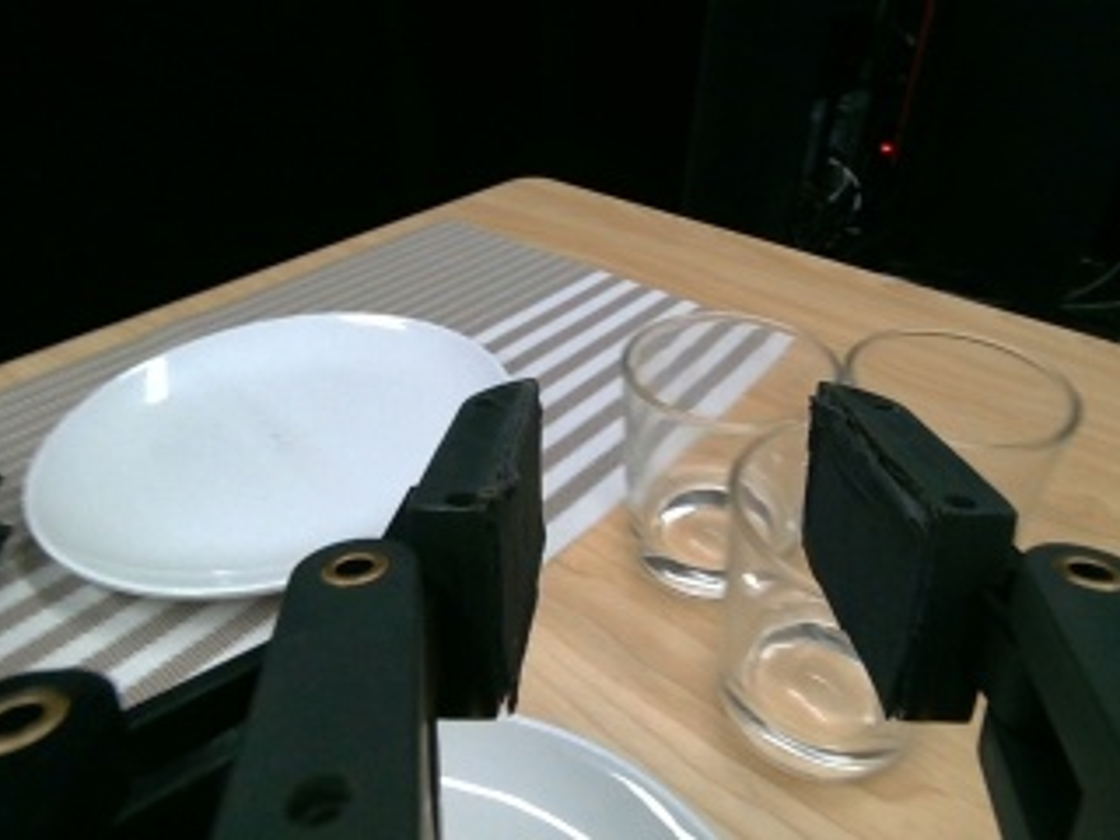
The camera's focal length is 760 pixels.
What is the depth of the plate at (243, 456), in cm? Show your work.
Physical size ~ 19.7 cm
Edge pixels: (60, 562), (458, 335)
Apparent size = sqrt((458 - 60)**2 + (562 - 335)**2) = 458 px
Distance from the camera = focal length * physical size / apparent size = 760 * 19.7 / 458 = 32.7 cm
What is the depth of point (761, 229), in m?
1.58
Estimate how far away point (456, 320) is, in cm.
45.2
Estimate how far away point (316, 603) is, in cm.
6.4
